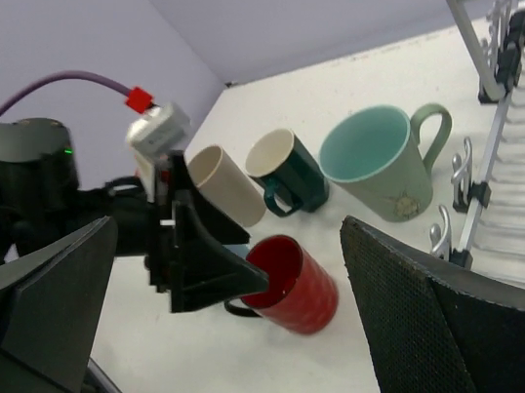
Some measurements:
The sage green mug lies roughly 36.7 cm from the fingertips.
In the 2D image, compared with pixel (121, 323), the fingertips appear higher.
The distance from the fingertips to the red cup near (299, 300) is 28.7 cm.
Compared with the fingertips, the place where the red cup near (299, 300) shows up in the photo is lower.
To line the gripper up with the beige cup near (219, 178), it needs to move 1.5 cm left.
